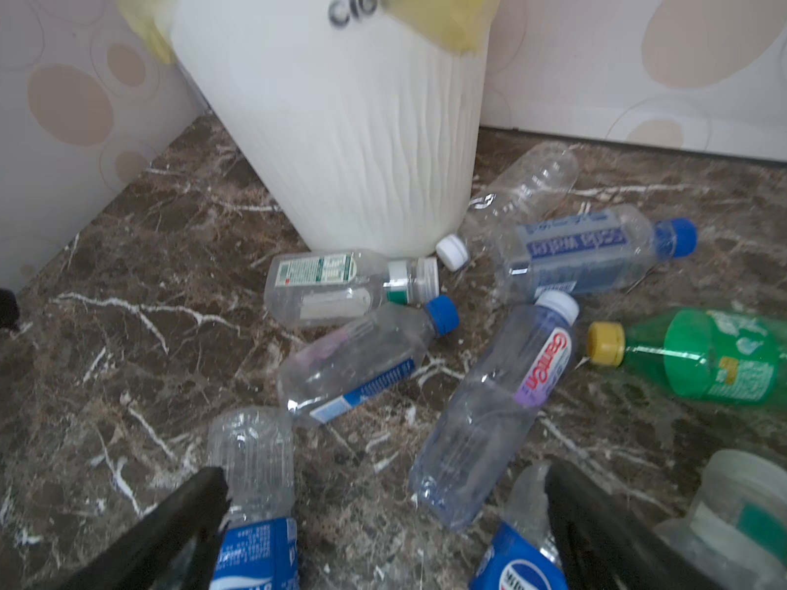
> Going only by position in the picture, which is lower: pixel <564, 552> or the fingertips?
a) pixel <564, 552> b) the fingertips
a
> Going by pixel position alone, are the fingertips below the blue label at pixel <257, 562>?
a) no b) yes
a
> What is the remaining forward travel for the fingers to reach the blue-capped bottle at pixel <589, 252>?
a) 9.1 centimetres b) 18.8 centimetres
b
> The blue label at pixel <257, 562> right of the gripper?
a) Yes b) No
b
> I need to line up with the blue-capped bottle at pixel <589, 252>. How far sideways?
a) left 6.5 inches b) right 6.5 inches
b
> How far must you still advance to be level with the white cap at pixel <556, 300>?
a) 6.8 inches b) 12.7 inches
a
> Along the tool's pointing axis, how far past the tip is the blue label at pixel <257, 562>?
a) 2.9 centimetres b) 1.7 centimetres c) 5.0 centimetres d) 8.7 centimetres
c
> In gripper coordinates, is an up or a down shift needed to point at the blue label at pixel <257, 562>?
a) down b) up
a
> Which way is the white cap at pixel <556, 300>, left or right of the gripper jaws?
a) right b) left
a
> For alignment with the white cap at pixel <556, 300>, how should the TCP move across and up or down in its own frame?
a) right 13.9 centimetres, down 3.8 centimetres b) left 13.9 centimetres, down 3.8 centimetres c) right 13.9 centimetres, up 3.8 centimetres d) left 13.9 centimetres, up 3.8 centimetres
a
